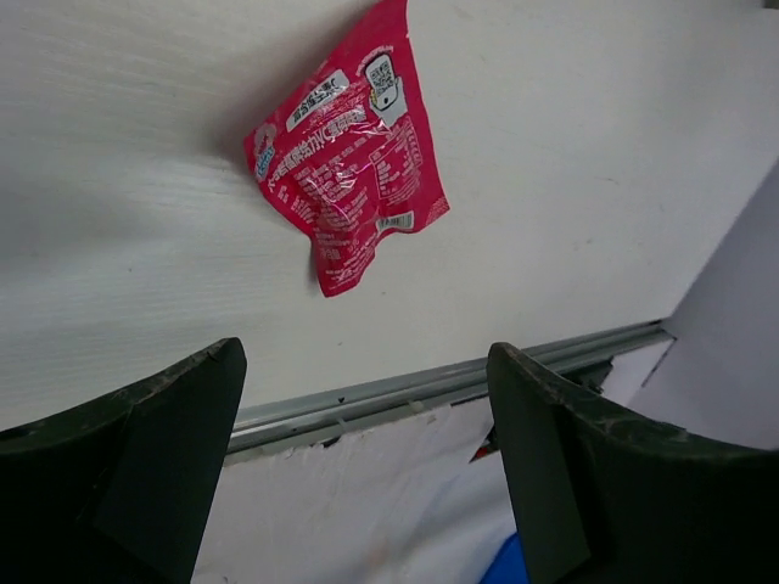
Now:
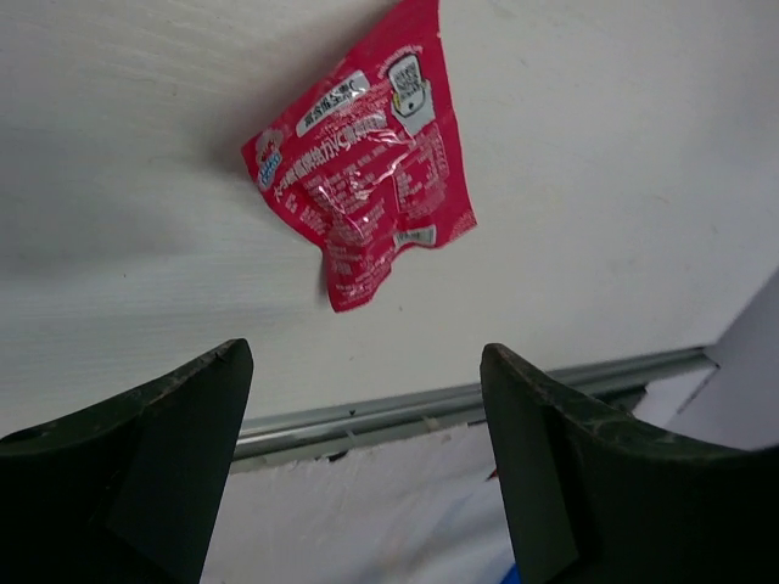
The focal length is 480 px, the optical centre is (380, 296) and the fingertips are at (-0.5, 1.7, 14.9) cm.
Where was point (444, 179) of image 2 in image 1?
[418, 167]
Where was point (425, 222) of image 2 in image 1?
[403, 207]
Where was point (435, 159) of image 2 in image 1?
[409, 149]
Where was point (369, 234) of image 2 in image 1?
[355, 219]
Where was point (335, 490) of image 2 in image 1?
[330, 476]
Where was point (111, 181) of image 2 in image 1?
[115, 180]
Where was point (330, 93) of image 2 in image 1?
[314, 90]
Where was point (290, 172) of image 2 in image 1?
[281, 164]
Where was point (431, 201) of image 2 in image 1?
[408, 188]
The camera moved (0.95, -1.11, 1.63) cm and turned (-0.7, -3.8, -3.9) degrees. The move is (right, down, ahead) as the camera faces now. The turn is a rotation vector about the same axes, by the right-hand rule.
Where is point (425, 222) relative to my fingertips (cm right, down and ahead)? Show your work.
Match in image 1: (403, 207)
Lens distortion: small
Corrected for the turn = (403, 207) rotated by (0.7, 3.8, 3.9) degrees = (441, 203)
Parallax in y = 203 - 222 = -19 px
Pixels from centre = 203 - 296 = -93 px
Depth = (focal length × move down - pixels from centre × move ahead) / parallax = (480 × (-1.11) - (-93) × 1.63) / (-19) = (-532.8 - (-151.59)) / (-19) = -381.21 / (-19) = 20.1 cm
Right of the camera = (x - centre x) × depth / focal length = (425 - 380) × 20.1 / 480 = 1.9 cm
Down from the camera = (y - centre y) × depth / focal length = (222 - 296) × 20.1 / 480 = -3.1 cm
From the fingertips = (right, down, depth) - fingertips = (1.9, -3.1, 20.1) - (-0.5, 1.7, 14.9) = (2.4, -4.8, 5.2) cm
Would closing now pinch that exact spot? no
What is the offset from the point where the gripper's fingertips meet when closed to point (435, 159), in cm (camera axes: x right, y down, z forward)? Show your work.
Match in image 1: (409, 149)
Lens distortion: small
Corrected for the turn = (409, 149) rotated by (0.7, 3.8, 3.9) degrees = (452, 145)
Parallax in x = 452 - 435 = 17 px
Pixels from centre = 452 - 380 = 72 px
Depth = (focal length × move right - pixels from centre × move ahead) / parallax = (480 × 0.95 - 72 × 1.63) / 17 = (456 - 117.36) / 17 = 338.64 / 17 = 19.9 cm
Right of the camera = (x - centre x) × depth / focal length = (435 - 380) × 19.9 / 480 = 2.3 cm
Down from the camera = (y - centre y) × depth / focal length = (159 - 296) × 19.9 / 480 = -5.7 cm
From the fingertips = (right, down, depth) - fingertips = (2.3, -5.7, 19.9) - (-0.5, 1.7, 14.9) = (2.8, -7.4, 5.0) cm
Would closing now pinch that exact spot? no
